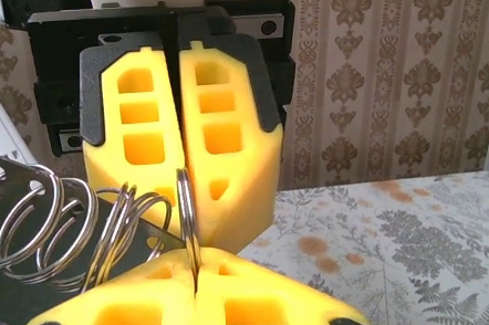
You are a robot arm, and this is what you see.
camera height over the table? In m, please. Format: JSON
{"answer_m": 0.382}

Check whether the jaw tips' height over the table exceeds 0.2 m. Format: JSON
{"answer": true}

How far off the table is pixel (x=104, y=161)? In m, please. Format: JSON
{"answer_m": 0.333}

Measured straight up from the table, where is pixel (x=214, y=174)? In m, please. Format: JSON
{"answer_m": 0.330}

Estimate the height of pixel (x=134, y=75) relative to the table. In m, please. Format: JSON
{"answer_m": 0.347}

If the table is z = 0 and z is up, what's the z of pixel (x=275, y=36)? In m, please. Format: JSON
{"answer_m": 0.348}

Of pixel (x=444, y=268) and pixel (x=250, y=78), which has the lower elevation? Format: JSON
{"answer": "pixel (x=444, y=268)"}

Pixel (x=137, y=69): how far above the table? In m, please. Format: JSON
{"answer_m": 0.349}

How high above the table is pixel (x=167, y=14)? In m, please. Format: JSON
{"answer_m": 0.361}

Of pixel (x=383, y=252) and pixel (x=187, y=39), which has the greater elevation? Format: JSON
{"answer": "pixel (x=187, y=39)"}

